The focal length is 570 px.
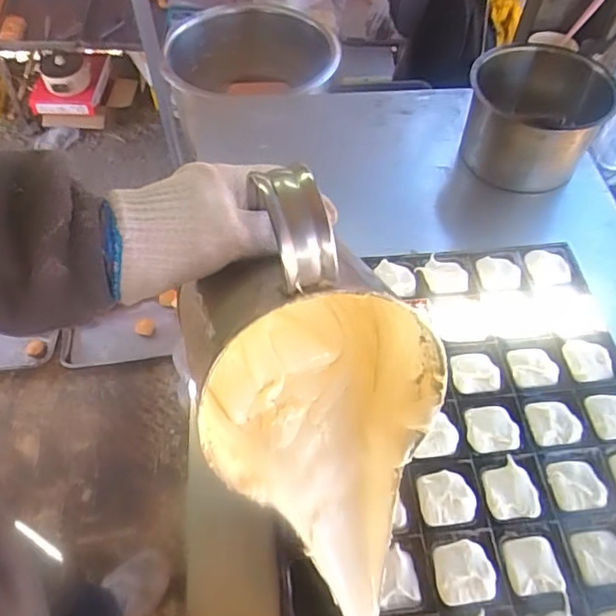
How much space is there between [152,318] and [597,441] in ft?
3.656

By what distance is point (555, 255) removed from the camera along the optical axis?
69.5cm

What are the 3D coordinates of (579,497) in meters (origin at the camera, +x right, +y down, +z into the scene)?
(0.257, 0.180, 0.537)

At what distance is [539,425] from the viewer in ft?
1.896

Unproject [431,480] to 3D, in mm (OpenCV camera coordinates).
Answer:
(118, 164, 538)

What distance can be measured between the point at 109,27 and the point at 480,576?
2.479 meters

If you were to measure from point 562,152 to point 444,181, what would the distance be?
172 millimetres

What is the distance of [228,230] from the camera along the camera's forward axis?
34.0cm

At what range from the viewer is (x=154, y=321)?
4.717 feet

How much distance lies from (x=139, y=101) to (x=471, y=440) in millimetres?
2550

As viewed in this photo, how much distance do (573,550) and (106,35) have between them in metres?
2.485

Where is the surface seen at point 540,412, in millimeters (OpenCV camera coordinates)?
(240, 107, 586)

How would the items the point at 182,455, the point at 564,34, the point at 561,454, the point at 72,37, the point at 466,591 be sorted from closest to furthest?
the point at 466,591, the point at 561,454, the point at 564,34, the point at 182,455, the point at 72,37

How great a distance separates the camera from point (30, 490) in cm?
125.4

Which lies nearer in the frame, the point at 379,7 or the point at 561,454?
the point at 561,454

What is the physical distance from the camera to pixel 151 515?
1267mm

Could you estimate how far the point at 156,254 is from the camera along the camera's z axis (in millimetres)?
333

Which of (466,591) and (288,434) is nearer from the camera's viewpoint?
(288,434)

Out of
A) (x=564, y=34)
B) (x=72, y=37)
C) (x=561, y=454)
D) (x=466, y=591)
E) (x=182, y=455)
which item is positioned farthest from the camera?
(x=72, y=37)

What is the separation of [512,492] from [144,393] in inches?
40.23

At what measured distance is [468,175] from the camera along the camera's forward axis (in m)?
0.841

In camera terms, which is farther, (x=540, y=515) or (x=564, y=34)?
(x=564, y=34)

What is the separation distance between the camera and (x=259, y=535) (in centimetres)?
72.7
